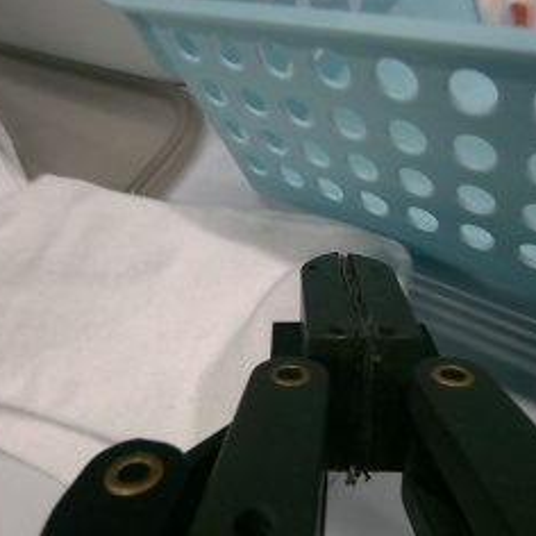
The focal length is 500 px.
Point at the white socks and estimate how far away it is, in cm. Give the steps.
Position in the image: (69, 298)
Edges: (49, 473), (138, 198)
Apparent span = sqrt((138 - 49)^2 + (473 - 198)^2) = 289 px
Actual span ≈ 9.6 cm
Distance = focal length * actual span / apparent span = 500 * 9.6 / 289 = 16.6 cm
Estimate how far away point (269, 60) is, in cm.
11.0
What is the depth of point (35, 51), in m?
0.290
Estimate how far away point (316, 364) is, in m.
0.073
